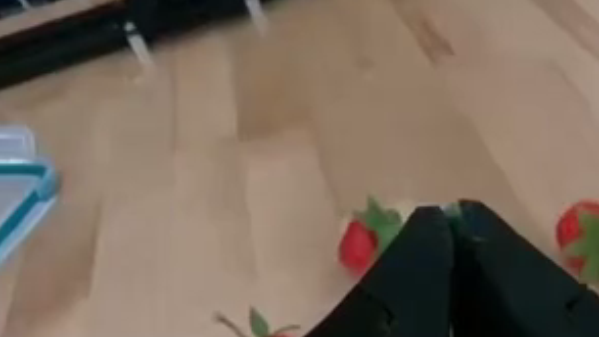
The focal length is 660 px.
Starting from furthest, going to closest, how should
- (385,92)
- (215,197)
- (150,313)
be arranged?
1. (385,92)
2. (215,197)
3. (150,313)

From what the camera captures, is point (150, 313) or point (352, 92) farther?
point (352, 92)

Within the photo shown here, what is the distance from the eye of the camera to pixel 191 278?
36.7 cm

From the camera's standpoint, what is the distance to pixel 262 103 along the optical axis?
0.478 metres

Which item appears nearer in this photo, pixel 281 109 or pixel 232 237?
pixel 232 237

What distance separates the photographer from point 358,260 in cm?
31.8

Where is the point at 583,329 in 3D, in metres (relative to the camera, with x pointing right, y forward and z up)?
(0.028, 0.063, -0.016)

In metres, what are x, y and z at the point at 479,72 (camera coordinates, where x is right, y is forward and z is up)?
(0.121, 0.429, 0.064)

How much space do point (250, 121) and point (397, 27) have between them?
0.139 metres

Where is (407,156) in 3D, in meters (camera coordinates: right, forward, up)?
(0.065, 0.388, 0.007)

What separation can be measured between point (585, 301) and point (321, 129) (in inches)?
14.44

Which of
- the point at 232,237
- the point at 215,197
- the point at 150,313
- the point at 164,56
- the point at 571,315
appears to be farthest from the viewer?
the point at 164,56

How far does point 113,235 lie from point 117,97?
0.551ft

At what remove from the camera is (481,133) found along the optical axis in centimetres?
38.3

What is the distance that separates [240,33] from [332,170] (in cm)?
22.2

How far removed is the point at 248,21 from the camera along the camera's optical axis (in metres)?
0.587

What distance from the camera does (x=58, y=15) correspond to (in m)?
0.698

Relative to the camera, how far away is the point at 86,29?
0.628 m

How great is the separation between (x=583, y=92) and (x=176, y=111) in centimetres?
28.9

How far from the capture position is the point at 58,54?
614mm

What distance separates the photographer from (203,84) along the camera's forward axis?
523 millimetres

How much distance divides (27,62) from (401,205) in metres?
0.407
